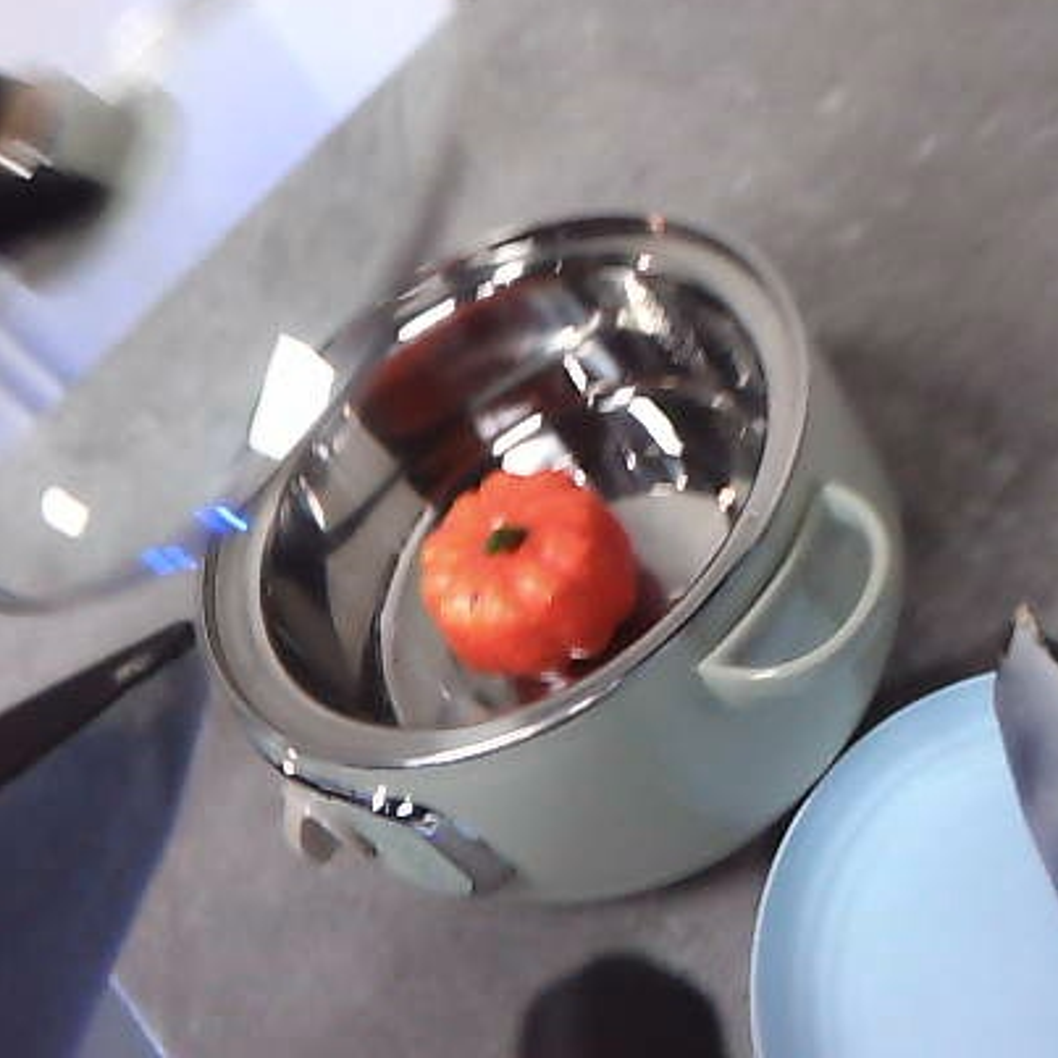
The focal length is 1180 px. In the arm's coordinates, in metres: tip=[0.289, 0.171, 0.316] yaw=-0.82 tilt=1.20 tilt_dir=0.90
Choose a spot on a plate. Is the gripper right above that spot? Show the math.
Plate: at (912, 928)
Spot straight below the gripper: below the image
Gap right in the image ≈ -0.002 m
Gap up in the image ≈ 0.085 m
Image right, in the arm's axes = (cos(yaw), sin(yaw)) = (cos(-0.82), sin(-0.82)) = (0.682, -0.731)
Image up, in the arm's axes = (-sin(yaw), cos(yaw)) = (0.731, 0.682)
Move = gap right * image right + gap up * image up = -0.002 * (0.682, -0.731) + 0.085 * (0.731, 0.682) = (0.061, 0.059) m
Target = tip + move = (0.289, 0.171) + (0.061, 0.059) = (0.350, 0.230) m
Length of the move = sqrt(0.061^2 + 0.059^2) = 0.085 m
Lined up (within 0.02 m)? 0.085 >= 0.02, so no
